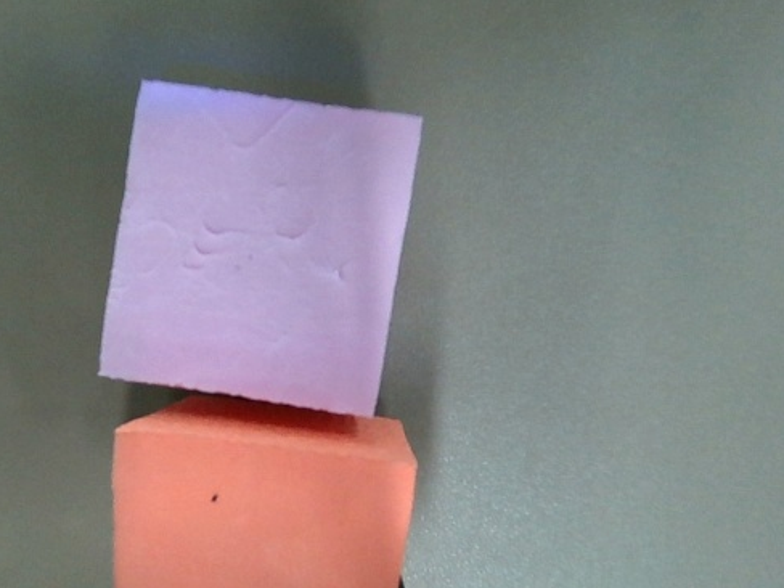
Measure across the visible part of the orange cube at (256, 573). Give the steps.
Physical span ≈ 5.5 cm
Opposite edges: (114, 562), (397, 585)
Span in the image = √((397 - 114)² + (585 - 562)²) = 284 px
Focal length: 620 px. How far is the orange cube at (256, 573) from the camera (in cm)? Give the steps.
Depth = focal length · physical span / span in the image = 620 · 5.5 / 284 = 12.0 cm
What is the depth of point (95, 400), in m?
0.192
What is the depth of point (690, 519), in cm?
18.3
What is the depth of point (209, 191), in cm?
13.0
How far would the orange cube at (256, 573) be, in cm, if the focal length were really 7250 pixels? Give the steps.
Depth = focal length · physical span / span in the image = 7250 · 5.5 / 284 = 140.4 cm
